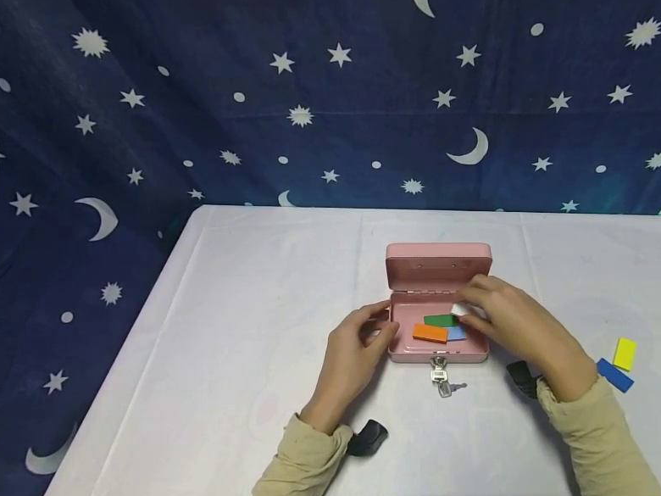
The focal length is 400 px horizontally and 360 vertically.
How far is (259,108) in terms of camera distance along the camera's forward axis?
551 mm

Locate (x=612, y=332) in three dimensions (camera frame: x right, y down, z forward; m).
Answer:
(0.368, 0.123, 0.467)

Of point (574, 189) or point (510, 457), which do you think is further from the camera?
point (574, 189)

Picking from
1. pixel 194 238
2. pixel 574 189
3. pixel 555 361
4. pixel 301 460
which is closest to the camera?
pixel 555 361

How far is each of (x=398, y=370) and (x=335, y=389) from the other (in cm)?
10.9

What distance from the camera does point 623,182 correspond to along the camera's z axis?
1.781 ft

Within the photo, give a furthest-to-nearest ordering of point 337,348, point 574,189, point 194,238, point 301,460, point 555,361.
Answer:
1. point 194,238
2. point 574,189
3. point 337,348
4. point 301,460
5. point 555,361

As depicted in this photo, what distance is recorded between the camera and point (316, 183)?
0.648 m

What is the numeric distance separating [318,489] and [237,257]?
378mm

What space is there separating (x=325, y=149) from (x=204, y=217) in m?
0.267

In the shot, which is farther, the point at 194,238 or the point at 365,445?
the point at 194,238

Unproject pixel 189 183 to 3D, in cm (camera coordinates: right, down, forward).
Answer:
(-23.8, -12.4, 73.0)

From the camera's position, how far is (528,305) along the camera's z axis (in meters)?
0.382

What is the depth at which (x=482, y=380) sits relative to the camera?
47.0 cm

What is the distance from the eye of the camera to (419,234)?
2.050ft

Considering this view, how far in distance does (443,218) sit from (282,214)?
0.274 m

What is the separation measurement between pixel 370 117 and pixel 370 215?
0.612 ft

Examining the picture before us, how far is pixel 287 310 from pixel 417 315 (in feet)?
0.609

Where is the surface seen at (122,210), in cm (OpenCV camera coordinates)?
(-30.0, -6.1, 63.9)

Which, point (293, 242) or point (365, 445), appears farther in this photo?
point (293, 242)

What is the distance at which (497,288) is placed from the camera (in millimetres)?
407

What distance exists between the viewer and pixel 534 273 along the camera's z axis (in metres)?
0.548

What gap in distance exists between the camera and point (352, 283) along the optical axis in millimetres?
590
